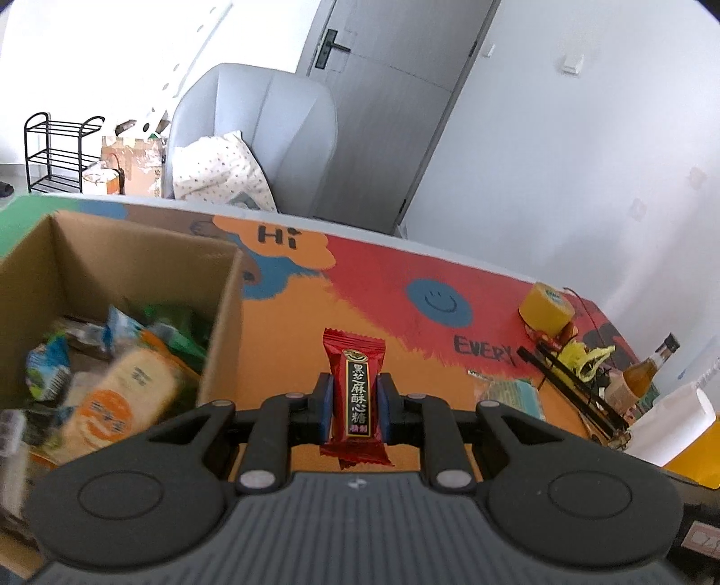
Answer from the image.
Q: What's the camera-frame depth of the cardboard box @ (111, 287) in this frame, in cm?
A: approx. 20 centimeters
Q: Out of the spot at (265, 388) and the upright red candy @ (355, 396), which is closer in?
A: the upright red candy @ (355, 396)
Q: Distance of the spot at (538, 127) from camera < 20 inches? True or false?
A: false
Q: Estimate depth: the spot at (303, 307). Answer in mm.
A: approx. 334 millimeters
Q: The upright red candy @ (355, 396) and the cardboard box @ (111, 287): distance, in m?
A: approx. 0.20 meters
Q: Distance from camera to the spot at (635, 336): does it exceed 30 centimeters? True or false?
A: true
